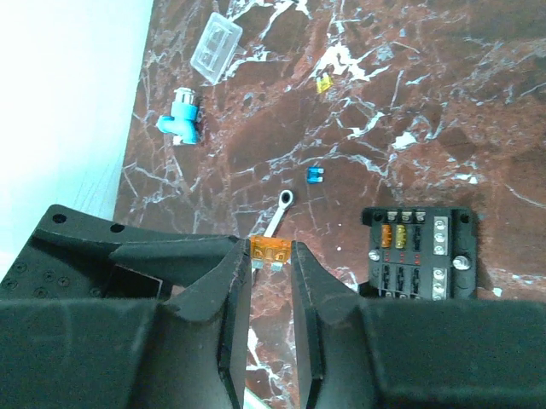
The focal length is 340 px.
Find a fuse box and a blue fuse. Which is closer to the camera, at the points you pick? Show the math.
Fuse box: at (421, 251), depth ≈ 26.5 cm
Blue fuse: at (316, 172), depth ≈ 36.8 cm
Comparison: 26.5 < 36.8
Closer: fuse box
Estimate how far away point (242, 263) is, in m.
0.114
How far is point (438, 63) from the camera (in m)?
0.294
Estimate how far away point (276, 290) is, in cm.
39.3
